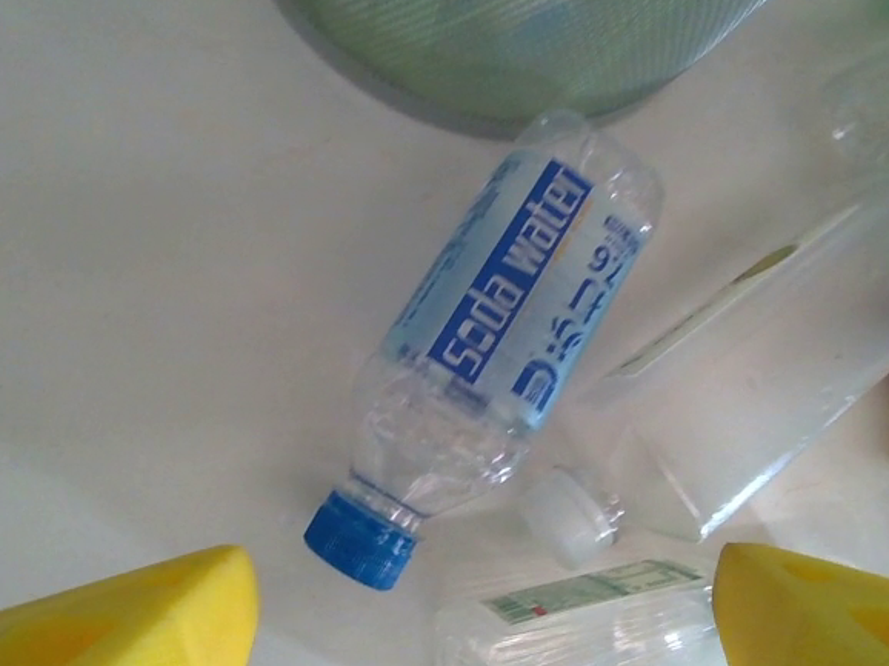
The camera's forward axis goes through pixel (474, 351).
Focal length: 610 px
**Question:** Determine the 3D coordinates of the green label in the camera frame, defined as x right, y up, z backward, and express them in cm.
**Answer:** [1.5, -8.1, -19.0]

